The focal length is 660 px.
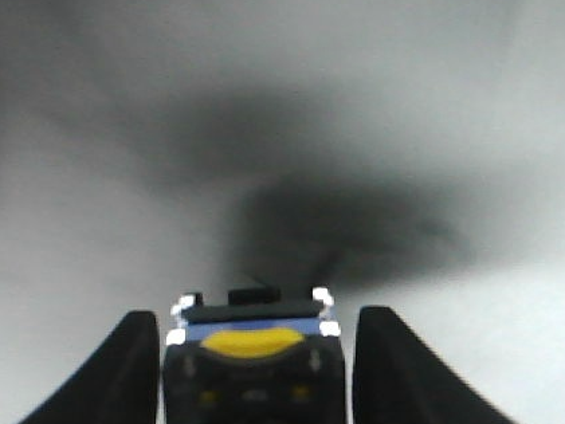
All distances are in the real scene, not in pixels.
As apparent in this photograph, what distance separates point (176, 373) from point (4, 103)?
7.0cm

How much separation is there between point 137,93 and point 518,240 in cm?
8.8

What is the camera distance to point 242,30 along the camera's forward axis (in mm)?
128

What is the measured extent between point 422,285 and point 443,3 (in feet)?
0.210

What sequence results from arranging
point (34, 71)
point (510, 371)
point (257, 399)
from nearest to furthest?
point (257, 399)
point (34, 71)
point (510, 371)

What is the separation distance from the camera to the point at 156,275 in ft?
0.499

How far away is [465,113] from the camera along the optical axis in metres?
0.134

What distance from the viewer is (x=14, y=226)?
14.3 centimetres

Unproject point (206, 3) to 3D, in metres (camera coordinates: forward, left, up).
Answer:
(0.126, 0.015, 0.040)

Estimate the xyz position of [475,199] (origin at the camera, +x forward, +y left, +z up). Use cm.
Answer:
(14.1, -4.1, 0.3)

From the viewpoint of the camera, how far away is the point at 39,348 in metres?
0.158

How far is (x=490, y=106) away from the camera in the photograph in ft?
0.438

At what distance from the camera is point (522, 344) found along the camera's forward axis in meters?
0.162

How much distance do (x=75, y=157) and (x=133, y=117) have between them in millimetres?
15

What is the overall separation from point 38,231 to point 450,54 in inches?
3.69

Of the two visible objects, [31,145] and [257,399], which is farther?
[31,145]

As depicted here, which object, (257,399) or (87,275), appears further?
(87,275)

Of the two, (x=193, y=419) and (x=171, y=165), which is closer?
(x=193, y=419)

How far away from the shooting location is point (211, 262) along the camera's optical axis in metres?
0.151

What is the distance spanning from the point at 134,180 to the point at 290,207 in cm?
3.3

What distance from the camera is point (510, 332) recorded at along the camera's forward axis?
6.31 inches

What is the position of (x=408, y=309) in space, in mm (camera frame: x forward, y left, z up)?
(161, -30, -23)

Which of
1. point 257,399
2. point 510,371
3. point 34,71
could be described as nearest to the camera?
point 257,399
